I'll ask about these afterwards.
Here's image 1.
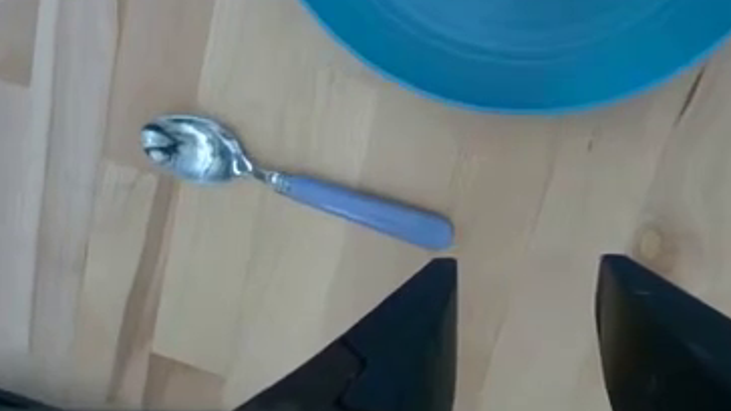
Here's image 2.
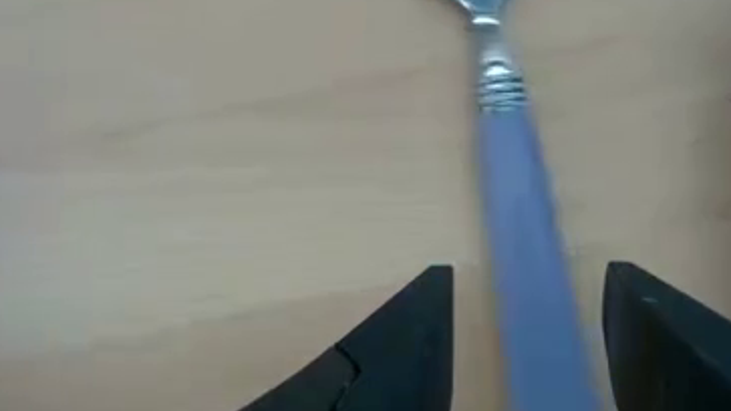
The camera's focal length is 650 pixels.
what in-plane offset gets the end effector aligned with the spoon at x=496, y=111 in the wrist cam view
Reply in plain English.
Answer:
Pointing the fingers straight at the spoon at x=496, y=111 calls for a shift of 0.0 inches left and 0.7 inches up.
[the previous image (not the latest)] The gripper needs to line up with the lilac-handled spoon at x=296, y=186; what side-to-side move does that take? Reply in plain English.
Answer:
The off-center distance of the lilac-handled spoon at x=296, y=186 from the gripper centerline is 3.7 inches left.
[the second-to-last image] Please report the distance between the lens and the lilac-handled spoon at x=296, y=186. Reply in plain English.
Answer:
The range from the camera to the lilac-handled spoon at x=296, y=186 is 13.5 inches.
